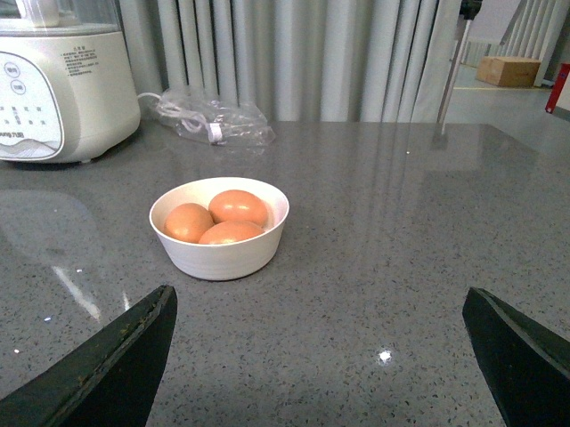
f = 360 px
(1) What's the range from the camera to the bowl at (219, 257)? Use centimetres. Format: JSON
Solution: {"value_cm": 26.8}
(2) What's the length of the vector from point (27, 332) to the bowl at (219, 257)? Use centimetres. Format: JSON
Solution: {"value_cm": 14.3}
(3) What distance is there between point (144, 366) and point (208, 303)? Use centimetres. Format: JSON
Solution: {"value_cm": 19.4}
(4) i need the depth for point (173, 62)
Use centimetres. Format: JSON
Solution: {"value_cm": 66.9}
(5) Give the depth of point (208, 303) relative to the camera. Use centimetres. Format: JSON
Solution: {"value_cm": 27.3}
(6) Tell me the distance from the camera to point (27, 332). Use centimetres. Format: JSON
Solution: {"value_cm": 24.7}
(7) In terms of depth, which comes first from the camera: point (467, 408) or point (122, 412)? Format: JSON
Solution: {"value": "point (122, 412)"}
